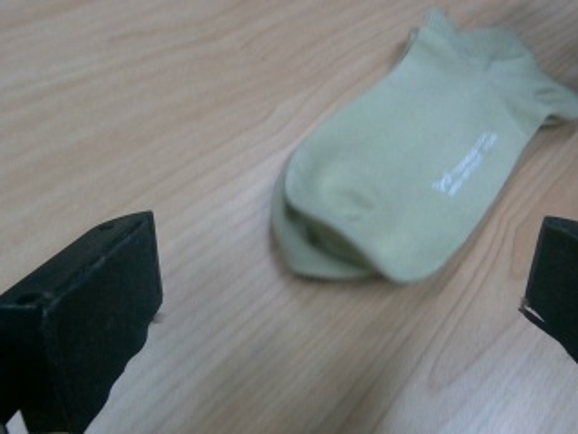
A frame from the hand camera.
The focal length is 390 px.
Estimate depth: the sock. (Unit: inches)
6.9
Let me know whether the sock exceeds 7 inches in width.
No.
